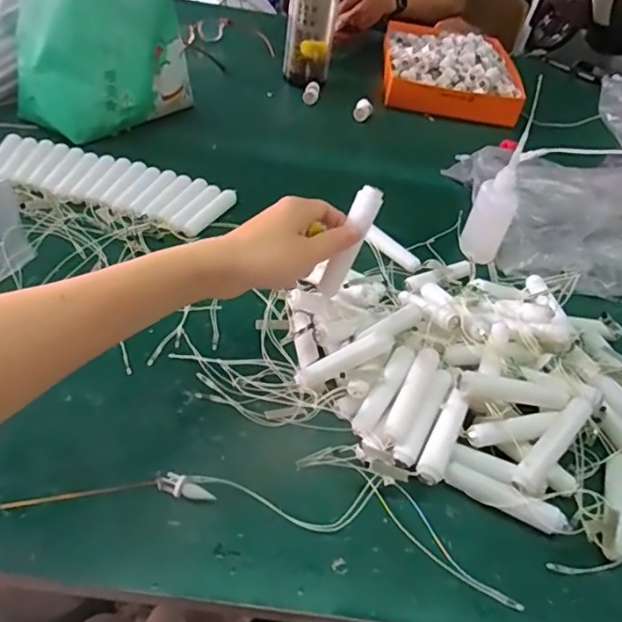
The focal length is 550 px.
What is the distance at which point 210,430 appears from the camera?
0.442m

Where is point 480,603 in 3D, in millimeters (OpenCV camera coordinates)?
(112, 194, 365)

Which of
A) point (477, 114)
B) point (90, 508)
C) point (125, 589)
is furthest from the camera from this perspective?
point (477, 114)

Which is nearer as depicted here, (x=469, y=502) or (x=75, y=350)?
(x=75, y=350)

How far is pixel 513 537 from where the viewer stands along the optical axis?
1.321 feet

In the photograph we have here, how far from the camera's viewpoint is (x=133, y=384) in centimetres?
46.4

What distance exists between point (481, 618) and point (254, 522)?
162 millimetres

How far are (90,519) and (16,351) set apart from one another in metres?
0.151

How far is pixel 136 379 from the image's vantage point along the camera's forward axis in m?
0.467

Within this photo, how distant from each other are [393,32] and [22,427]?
3.310 feet

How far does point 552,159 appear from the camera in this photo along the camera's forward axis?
2.422 ft

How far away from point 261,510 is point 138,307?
0.171 meters

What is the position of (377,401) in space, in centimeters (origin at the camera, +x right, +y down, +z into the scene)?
(5.3, 7.3, 44.3)

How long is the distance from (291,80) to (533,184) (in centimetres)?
48.2

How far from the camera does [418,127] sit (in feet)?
2.914

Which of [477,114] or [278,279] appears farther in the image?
[477,114]

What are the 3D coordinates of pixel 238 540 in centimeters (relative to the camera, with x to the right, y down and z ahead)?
(-4.9, 15.7, 37.6)

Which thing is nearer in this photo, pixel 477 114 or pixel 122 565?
pixel 122 565

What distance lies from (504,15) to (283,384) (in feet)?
7.905

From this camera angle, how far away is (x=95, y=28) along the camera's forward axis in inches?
25.56

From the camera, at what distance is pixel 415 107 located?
0.921 metres

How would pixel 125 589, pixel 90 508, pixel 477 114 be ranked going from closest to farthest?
pixel 125 589 < pixel 90 508 < pixel 477 114

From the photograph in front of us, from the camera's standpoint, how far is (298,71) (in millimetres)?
955
